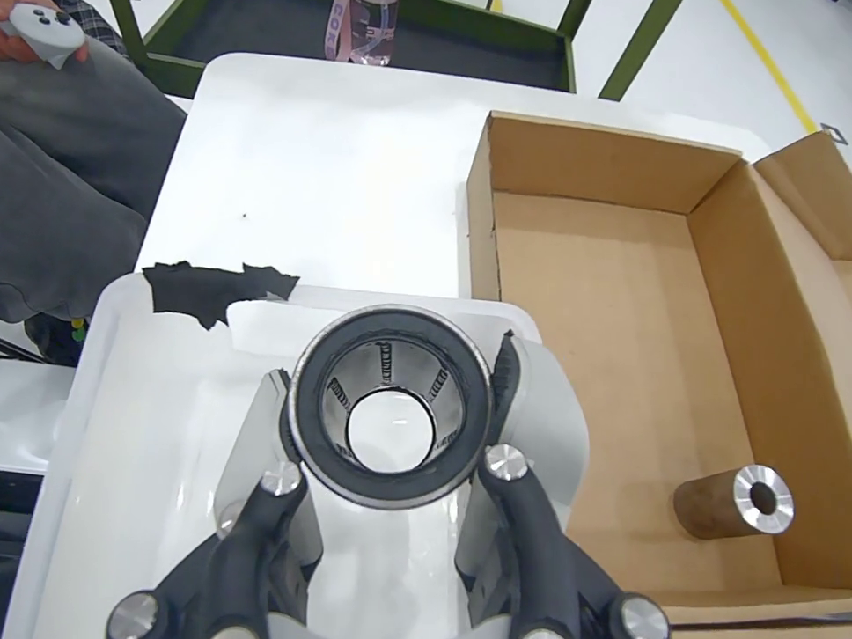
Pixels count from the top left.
Is the metal cylinder at (741, 503)'s width under 6 centimeters? (yes/no)
Yes.

Compare the cardboard box at (717, 305) with the metal cylinder at (741, 503): which one is closer to the camera?
The metal cylinder.

how far is the cardboard box at (717, 305) from the metal cylinder at (741, 503) in real life
(Unit: cm)
Approx. 17.9 centimeters.

